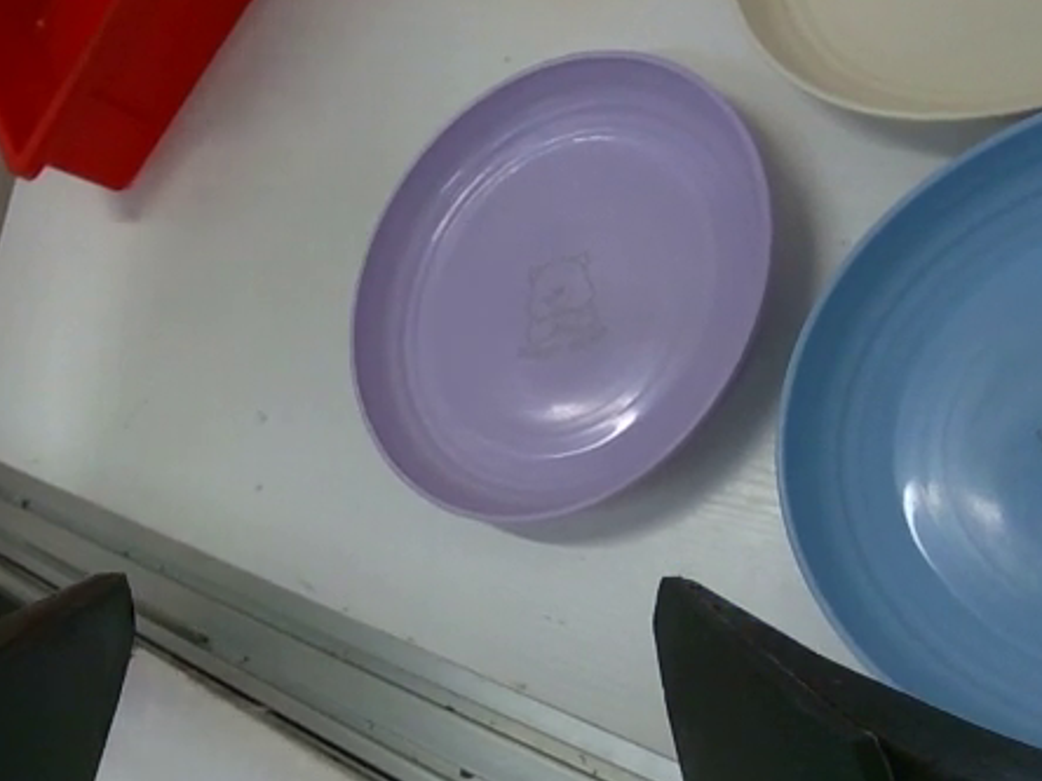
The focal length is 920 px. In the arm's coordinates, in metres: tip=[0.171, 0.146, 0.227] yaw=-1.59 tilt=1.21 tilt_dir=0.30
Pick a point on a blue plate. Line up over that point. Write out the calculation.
Blue plate: pixel (970, 432)
Going straight down, the gripper lands at: (816, 646)
Error right in the picture ≈ 0.053 m
Error up in the picture ≈ 0.065 m
Picture right, in the arm's axes = (cos(yaw), sin(yaw)) = (cos(-1.59), sin(-1.59)) = (-0.019, -1.000)
Picture up, in the arm's axes = (-sin(yaw), cos(yaw)) = (1.000, -0.019)
Move = error right * picture right + error up * picture up = 0.053 * (-0.019, -1.000) + 0.065 * (1.000, -0.019) = (0.064, -0.054) m
New position = tip + move = (0.171, 0.146) + (0.064, -0.054) = (0.235, 0.092) m
Distance to move = sqrt(0.064^2 + (-0.054)^2) = 0.084 m
Lined up before moving (within 0.02 m)? 0.084 >= 0.02, so no
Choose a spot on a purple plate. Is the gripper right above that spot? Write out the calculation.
Purple plate: pixel (569, 268)
Going straight down, the gripper lands at: (816, 646)
Error right in the picture ≈ -0.088 m
Error up in the picture ≈ 0.162 m
Picture right, in the arm's axes = (cos(yaw), sin(yaw)) = (cos(-1.59), sin(-1.59)) = (-0.019, -1.000)
Picture up, in the arm's axes = (-sin(yaw), cos(yaw)) = (1.000, -0.019)
Move = error right * picture right + error up * picture up = -0.088 * (-0.019, -1.000) + 0.162 * (1.000, -0.019) = (0.164, 0.085) m
New position = tip + move = (0.171, 0.146) + (0.164, 0.085) = (0.335, 0.231) m
Distance to move = sqrt(0.164^2 + 0.085^2) = 0.185 m
Lined up (within 0.02 m)? 0.185 >= 0.02, so no
